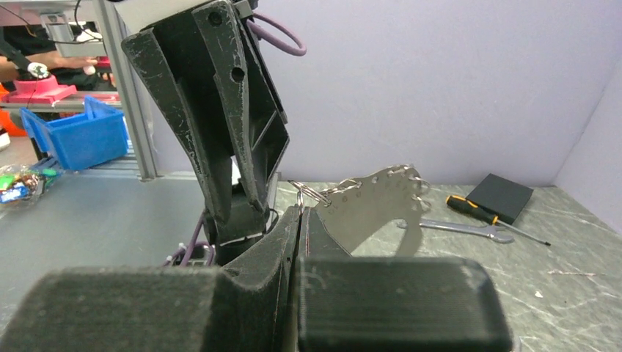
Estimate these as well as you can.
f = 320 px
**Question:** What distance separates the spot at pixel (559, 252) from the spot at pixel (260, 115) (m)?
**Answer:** 0.633 m

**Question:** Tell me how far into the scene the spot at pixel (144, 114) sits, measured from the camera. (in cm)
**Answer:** 67.4 cm

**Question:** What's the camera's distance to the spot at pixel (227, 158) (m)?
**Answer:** 0.217 m

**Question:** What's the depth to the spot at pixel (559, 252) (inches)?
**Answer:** 22.9 in

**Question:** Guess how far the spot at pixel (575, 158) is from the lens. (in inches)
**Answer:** 29.6 in

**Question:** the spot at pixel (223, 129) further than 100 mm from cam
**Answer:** Yep

